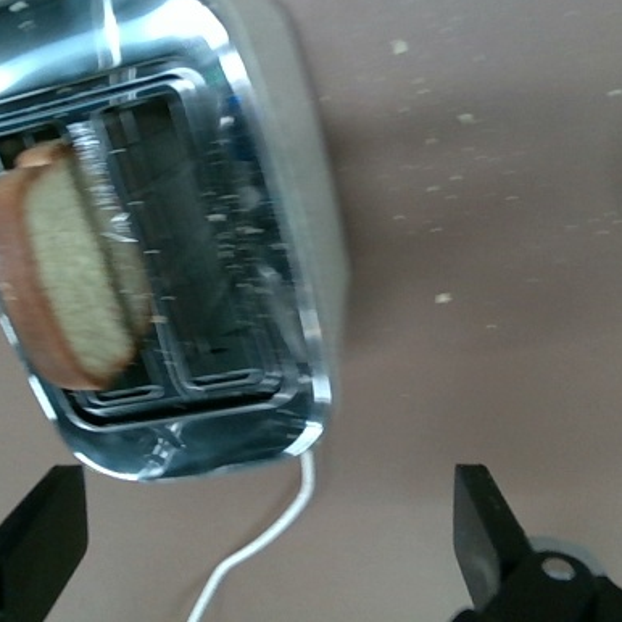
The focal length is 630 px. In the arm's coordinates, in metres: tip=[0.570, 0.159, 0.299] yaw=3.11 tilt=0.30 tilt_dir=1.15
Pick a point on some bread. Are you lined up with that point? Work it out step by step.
Bread: at (71, 284)
Going straight down, the gripper lands at: (345, 176)
Offset right in the image ≈ -0.102 m
Offset up in the image ≈ 0.008 m, ignoring height (the point only appears below the landing spot because of the viewpoint)
Image right, in the arm's axes = (cos(yaw), sin(yaw)) = (cos(3.11), sin(3.11)) = (-1.000, 0.032)
Image up, in the arm's axes = (-sin(yaw), cos(yaw)) = (-0.032, -1.000)
Move = offset right × image right + offset up × image up = -0.102 × (-1.000, 0.032) + 0.008 × (-0.032, -1.000) = (0.102, -0.011) m
Target = tip + move = (0.570, 0.159) + (0.102, -0.011) = (0.672, 0.148) m
Distance to move = √(0.102² + (-0.011)²) = 0.103 m
Lined up (within 0.02 m)? 0.103 ≥ 0.02, so no
